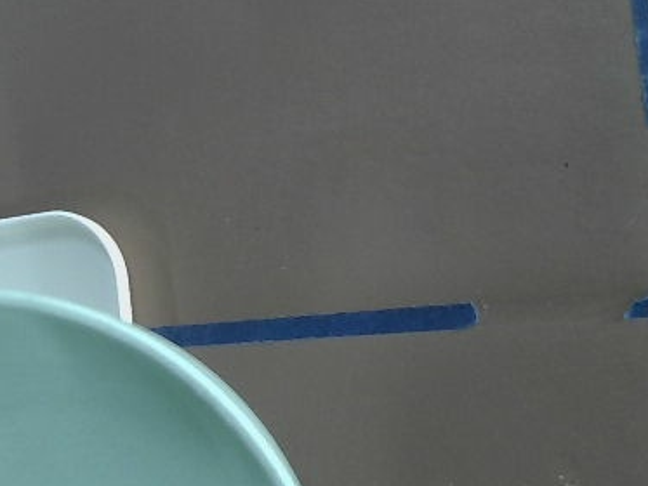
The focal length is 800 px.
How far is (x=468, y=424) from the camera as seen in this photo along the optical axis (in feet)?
1.033

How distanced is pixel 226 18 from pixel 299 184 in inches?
3.14

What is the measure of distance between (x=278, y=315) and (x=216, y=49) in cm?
11.8

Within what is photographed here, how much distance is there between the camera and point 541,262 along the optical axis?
305 mm

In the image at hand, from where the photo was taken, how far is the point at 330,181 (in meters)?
0.329

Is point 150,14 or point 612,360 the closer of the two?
point 612,360

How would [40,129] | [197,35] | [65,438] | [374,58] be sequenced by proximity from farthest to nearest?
[40,129] → [197,35] → [374,58] → [65,438]

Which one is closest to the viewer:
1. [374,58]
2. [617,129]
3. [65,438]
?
[65,438]

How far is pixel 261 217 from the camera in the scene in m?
0.338

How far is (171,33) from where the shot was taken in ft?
1.145

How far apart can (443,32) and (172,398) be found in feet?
0.626

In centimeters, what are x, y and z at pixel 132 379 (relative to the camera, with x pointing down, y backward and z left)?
(3.2, -18.7, 4.5)

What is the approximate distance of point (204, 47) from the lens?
0.345m

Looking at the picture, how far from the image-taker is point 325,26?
328 millimetres

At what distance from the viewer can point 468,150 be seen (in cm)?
31.2

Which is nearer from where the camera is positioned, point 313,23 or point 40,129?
point 313,23

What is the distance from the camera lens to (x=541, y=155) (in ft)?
0.997

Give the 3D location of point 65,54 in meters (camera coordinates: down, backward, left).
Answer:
(-0.088, -0.366, 0.121)

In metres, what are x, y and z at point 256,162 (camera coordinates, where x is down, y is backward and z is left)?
(-0.034, -0.339, 0.029)

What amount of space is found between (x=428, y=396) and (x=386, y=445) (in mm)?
26

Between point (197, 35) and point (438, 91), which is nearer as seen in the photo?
point (438, 91)

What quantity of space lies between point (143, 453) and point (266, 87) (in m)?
0.188

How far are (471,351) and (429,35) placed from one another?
4.86 inches
